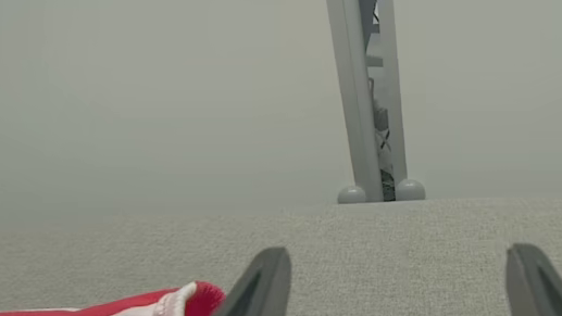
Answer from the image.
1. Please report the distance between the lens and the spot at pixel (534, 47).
The spot at pixel (534, 47) lies at roughly 58.6 centimetres from the camera.
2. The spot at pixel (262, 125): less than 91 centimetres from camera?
yes
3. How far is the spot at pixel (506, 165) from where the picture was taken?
The distance from the camera to the spot at pixel (506, 165) is 65.2 centimetres.
